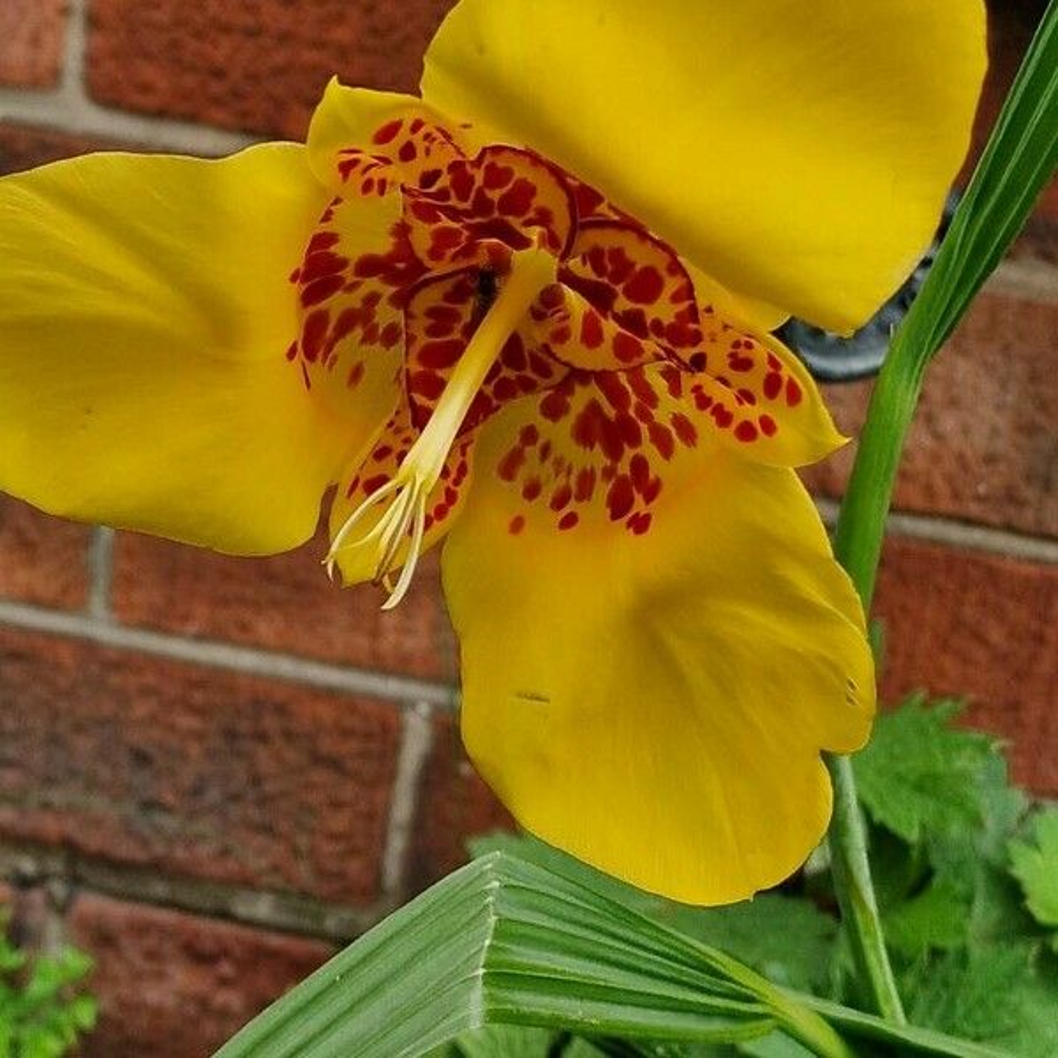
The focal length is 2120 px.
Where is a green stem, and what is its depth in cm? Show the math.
Position in the image: (864, 575)
Edge pixels: (875, 1009), (896, 342)
Span in the image = sqrt((896 - 875)^2 + (1009 - 342)^2) = 667 px
True span: about 17.9 cm
Depth = focal length * true span / span in the image = 2120 * 17.9 / 667 = 56.9 cm
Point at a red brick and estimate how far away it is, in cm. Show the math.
Position in the image: (284, 605)
Edge pixels: (115, 573), (450, 637)
Span in the image = sqrt((450 - 115)^2 + (637 - 573)^2) = 341 px
True span: about 16.3 cm
Depth = focal length * true span / span in the image = 2120 * 16.3 / 341 = 101.3 cm
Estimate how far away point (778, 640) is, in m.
0.554
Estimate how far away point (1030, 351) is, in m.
0.917
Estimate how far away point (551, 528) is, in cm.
60.4
